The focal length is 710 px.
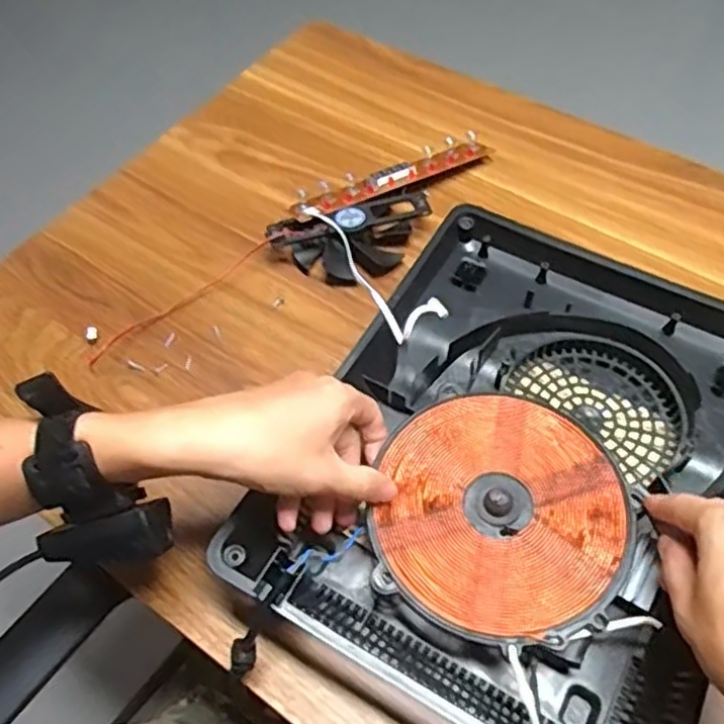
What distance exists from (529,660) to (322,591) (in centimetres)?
12.9

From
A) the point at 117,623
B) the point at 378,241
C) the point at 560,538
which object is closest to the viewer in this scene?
the point at 560,538

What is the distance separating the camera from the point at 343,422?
1.358ft

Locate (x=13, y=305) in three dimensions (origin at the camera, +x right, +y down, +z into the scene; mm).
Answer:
(-299, -48, 610)

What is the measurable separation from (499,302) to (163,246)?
322 millimetres

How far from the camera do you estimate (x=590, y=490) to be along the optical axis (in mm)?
434

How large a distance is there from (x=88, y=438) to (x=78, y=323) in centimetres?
27.6

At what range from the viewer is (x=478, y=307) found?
54.6 centimetres

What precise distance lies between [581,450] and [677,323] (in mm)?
146

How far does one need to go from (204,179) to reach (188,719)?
0.49 metres

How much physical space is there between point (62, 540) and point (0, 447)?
7.2cm

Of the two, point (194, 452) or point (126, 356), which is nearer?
point (194, 452)

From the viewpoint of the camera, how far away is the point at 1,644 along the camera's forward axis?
53.5cm

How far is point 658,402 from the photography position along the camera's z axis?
514 millimetres

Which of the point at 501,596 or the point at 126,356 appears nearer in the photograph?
the point at 501,596

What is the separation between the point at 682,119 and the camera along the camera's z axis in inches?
95.49

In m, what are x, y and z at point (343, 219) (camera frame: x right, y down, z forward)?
(-0.016, -0.122, 0.611)

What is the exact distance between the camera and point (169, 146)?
715 mm

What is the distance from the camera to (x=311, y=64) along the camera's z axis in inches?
31.36

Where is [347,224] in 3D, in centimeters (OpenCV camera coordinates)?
(-1.3, -11.8, 61.1)

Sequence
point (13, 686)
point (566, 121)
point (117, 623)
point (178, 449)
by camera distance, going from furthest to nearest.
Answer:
point (117, 623)
point (566, 121)
point (13, 686)
point (178, 449)

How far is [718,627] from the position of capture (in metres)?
0.31

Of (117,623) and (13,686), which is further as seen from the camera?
(117,623)
